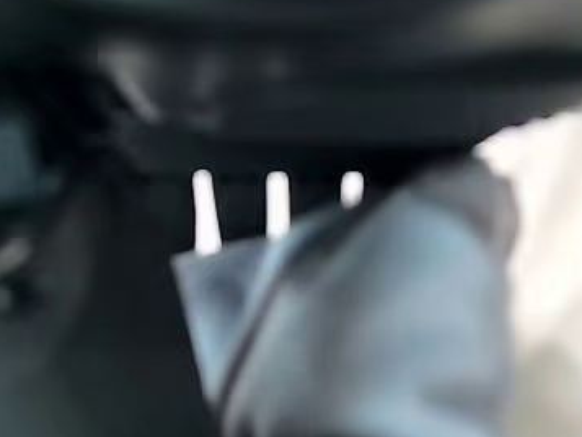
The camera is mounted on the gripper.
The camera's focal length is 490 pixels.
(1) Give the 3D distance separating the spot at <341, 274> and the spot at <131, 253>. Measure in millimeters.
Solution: About 34 millimeters.
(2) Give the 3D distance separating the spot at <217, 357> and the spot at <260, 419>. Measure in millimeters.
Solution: About 14 millimeters.
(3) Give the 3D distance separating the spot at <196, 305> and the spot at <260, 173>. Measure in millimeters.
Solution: About 26 millimeters.
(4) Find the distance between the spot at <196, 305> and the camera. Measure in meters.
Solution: About 0.088 meters.
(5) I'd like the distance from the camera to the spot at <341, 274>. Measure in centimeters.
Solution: About 8.1 centimeters.
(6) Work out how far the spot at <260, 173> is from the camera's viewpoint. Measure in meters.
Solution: About 0.085 meters.
